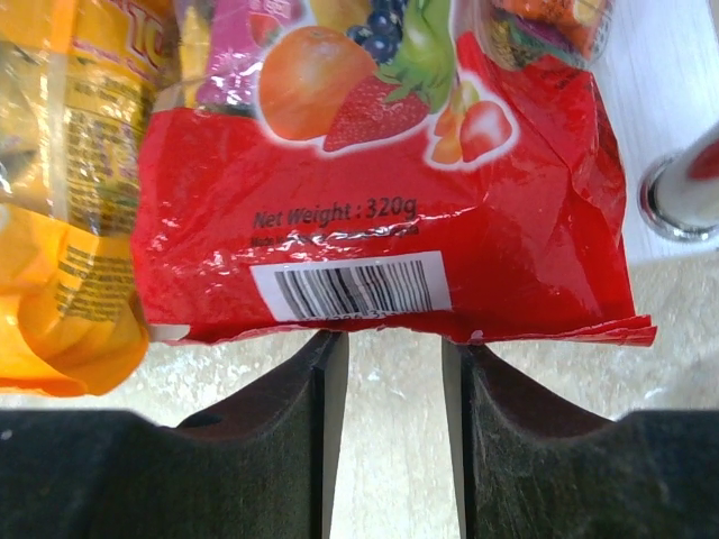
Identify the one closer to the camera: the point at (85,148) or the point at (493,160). point at (493,160)
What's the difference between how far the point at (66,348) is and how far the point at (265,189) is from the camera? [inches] 1.9
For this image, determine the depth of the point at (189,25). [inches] 5.3
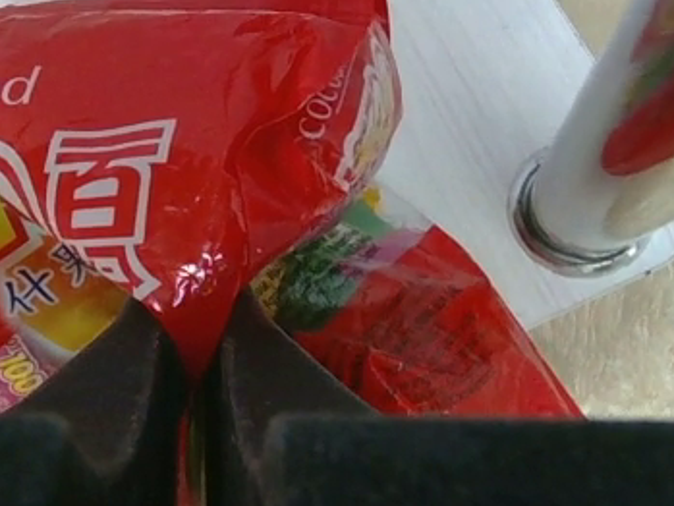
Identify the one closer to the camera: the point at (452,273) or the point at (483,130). point at (452,273)
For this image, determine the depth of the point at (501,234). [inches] 8.3
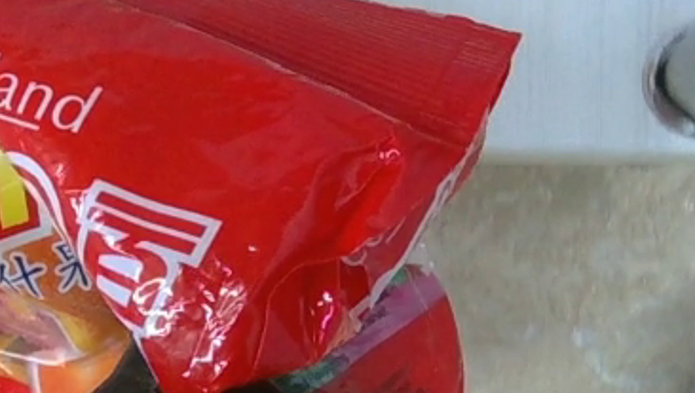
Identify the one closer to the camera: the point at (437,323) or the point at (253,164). point at (253,164)
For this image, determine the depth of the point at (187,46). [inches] 4.3
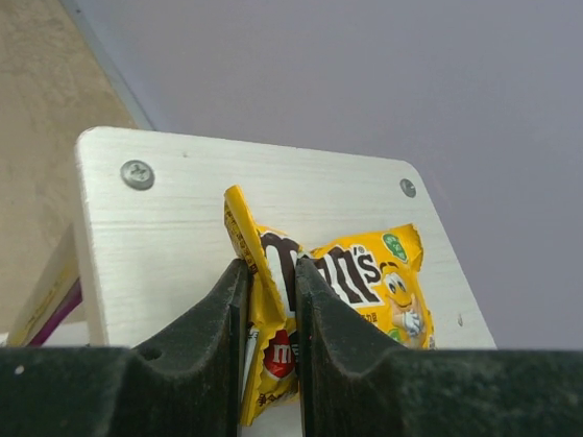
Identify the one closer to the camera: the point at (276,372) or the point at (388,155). point at (276,372)
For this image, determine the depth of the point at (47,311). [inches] 9.5
